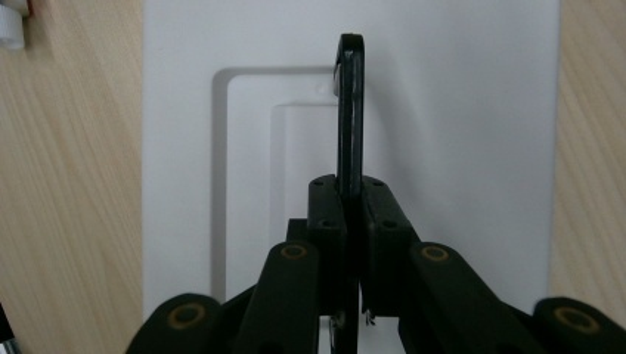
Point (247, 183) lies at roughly 6.1 inches from the camera.
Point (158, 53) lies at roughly 5.6 inches from the camera.
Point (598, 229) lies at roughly 6.2 inches from the camera.
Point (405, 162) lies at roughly 6.2 inches from the camera.
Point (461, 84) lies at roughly 6.0 inches from the camera.
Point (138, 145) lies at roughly 6.6 inches from the camera.
